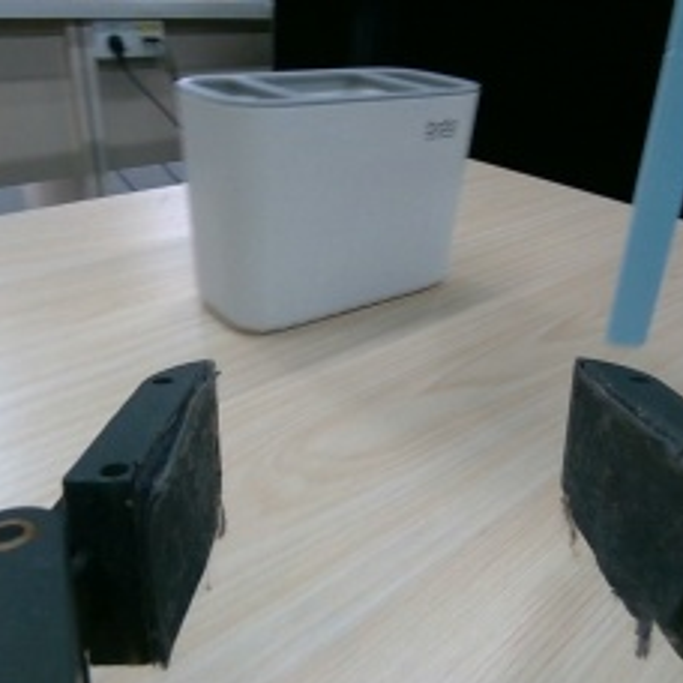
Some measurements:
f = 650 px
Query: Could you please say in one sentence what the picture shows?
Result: Between two dark gripper fingers, a white container with a grey, divided top stands on a light wood-grain surface, with part of a light blue strip visible at the right.
Query: Range to the holder @ (334, 193) (centimetres)?
Result: It's roughly 30.7cm from the lens.
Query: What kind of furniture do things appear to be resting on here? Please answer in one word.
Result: Table
Query: How broad is the holder @ (334, 193) (centimetres)?
Result: Close to 14.5cm.
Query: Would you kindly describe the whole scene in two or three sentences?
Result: A white, rounded container with grey-rimmed compartments stands on a pale wood-grain tabletop, and a light blue strip comes into view from the right. Two worn black gripper fingers reach in from the lower corners. Behind the table there is a dark area, along with a wall socket that has a black plug and cable.
